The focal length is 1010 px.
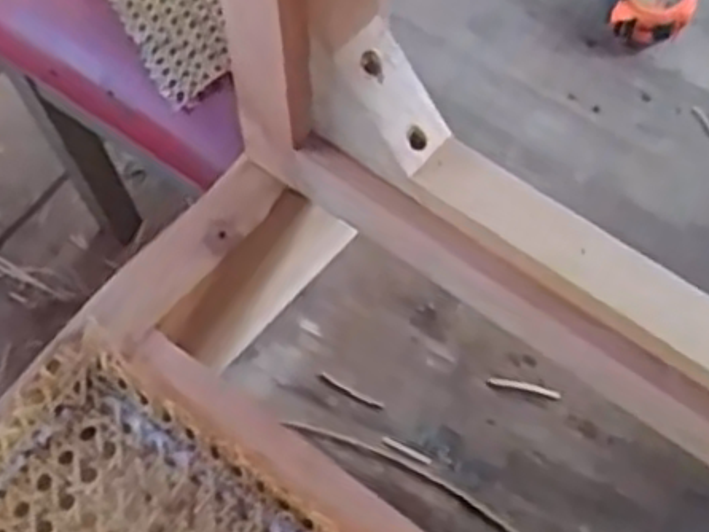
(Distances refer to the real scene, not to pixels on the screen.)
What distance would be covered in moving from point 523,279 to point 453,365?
162 mm

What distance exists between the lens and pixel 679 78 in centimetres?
68.7

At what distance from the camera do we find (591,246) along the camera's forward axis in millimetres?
434

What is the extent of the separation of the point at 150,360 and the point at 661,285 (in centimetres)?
23.0

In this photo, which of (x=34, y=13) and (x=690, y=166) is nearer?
(x=690, y=166)

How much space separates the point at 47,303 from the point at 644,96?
964 mm

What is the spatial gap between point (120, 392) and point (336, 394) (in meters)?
0.16

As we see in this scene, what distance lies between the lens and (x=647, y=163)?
2.157ft

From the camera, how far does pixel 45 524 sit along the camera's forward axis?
0.45m

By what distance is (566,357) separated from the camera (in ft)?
1.47

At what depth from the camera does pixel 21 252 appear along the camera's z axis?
1.42 m

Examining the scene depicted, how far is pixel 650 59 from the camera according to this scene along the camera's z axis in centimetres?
69.1

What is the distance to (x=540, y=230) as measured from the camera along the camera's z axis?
43.8 cm

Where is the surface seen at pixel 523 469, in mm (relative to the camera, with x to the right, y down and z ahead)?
(95, 115, 567)

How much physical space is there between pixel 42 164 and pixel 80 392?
1.08 metres

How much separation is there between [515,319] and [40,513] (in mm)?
224

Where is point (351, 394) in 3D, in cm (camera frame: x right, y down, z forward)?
(-0.2, 7.5, 59.5)

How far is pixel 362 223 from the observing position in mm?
482

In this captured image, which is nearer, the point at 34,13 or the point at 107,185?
the point at 34,13

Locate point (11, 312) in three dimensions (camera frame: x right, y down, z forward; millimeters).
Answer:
(-459, 63, 1418)

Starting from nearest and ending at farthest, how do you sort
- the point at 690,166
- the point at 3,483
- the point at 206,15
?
the point at 3,483 → the point at 690,166 → the point at 206,15

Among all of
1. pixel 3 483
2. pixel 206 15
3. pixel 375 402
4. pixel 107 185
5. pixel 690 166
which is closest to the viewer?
pixel 3 483

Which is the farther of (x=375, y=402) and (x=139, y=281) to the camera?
(x=375, y=402)
